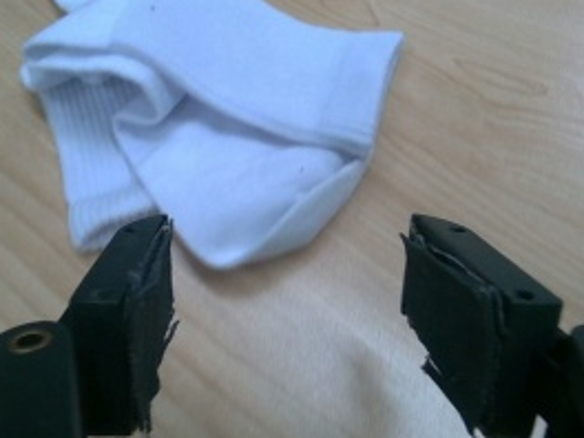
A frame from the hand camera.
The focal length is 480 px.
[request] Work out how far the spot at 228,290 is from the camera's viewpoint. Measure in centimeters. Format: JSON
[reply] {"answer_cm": 16.0}
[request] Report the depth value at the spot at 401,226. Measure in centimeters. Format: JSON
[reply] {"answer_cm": 16.9}
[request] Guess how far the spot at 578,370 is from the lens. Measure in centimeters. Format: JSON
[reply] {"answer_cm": 6.6}
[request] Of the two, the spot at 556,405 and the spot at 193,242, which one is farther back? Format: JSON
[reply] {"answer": "spot at 193,242"}
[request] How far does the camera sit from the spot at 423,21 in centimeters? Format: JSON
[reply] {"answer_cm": 21.8}
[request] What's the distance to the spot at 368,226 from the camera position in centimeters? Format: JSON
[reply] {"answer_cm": 17.0}
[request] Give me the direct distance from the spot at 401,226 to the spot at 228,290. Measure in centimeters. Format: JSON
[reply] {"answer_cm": 6.3}
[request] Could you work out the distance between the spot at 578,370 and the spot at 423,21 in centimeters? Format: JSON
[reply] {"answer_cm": 18.7}
